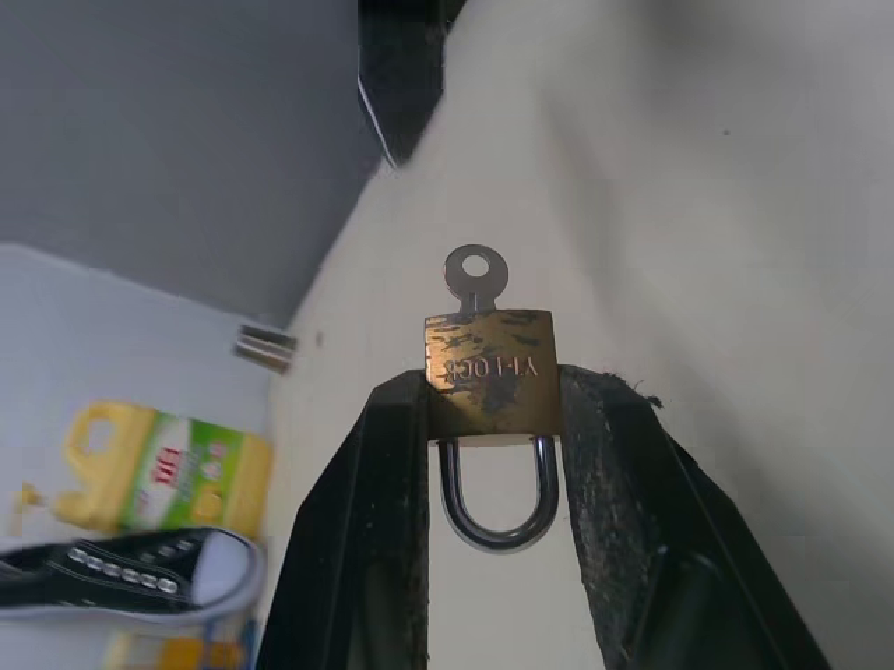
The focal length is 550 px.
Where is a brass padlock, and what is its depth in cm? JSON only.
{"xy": [492, 369], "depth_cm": 9.6}
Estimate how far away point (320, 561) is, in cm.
6.1
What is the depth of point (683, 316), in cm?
16.1
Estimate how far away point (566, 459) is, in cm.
9.5
